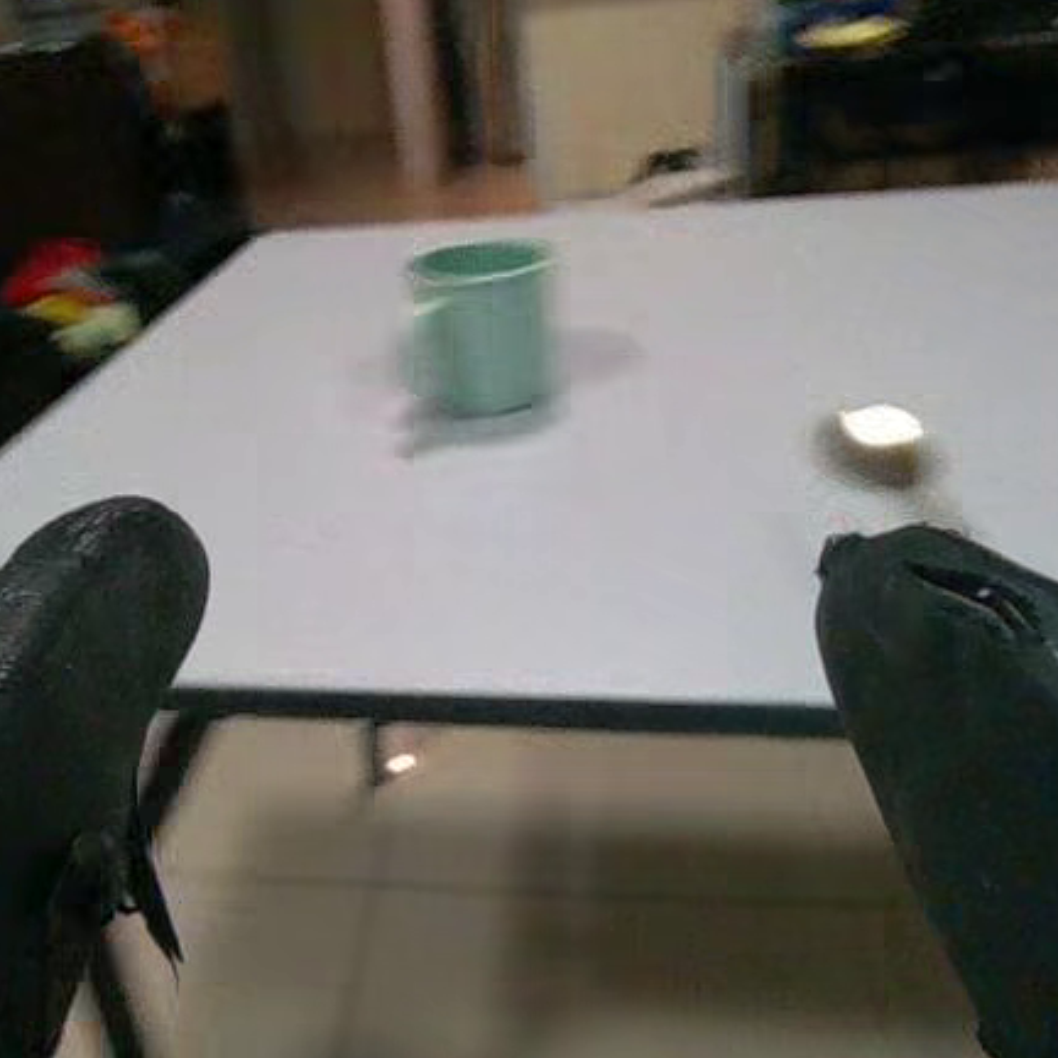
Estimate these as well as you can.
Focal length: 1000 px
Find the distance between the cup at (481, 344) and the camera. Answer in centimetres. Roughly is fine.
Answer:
49 centimetres
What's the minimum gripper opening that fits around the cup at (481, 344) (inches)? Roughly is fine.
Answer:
3 inches
